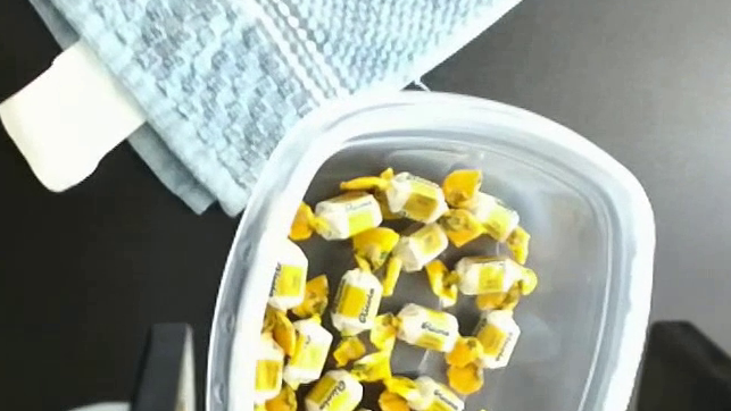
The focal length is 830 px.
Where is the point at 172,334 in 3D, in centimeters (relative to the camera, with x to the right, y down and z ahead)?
(-3.5, 2.3, 14.8)

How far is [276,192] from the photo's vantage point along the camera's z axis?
26.7cm

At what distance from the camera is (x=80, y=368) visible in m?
0.292

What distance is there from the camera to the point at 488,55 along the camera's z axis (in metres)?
0.356

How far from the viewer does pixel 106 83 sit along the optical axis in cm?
28.3

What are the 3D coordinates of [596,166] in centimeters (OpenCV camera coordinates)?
(8.4, -1.4, 32.3)

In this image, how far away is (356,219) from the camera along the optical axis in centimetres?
32.1

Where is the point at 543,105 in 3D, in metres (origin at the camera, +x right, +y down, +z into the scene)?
(0.074, -0.042, 0.372)

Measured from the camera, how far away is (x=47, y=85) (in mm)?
274

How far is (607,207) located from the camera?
337mm

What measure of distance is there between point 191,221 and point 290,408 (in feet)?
0.279

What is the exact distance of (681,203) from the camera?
41.5cm

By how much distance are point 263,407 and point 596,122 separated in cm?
19.2

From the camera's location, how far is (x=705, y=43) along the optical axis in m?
0.408

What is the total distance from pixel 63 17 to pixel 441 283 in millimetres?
179

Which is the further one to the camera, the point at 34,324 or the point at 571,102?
the point at 571,102

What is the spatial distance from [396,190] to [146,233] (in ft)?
0.320

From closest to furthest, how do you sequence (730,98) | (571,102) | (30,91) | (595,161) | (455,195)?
(30,91), (595,161), (455,195), (571,102), (730,98)

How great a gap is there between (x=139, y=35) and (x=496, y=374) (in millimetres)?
210

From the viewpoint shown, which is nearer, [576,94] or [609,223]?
[609,223]

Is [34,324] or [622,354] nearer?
[34,324]

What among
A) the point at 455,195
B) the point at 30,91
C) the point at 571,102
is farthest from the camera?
the point at 571,102

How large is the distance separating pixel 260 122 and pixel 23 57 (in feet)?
0.282
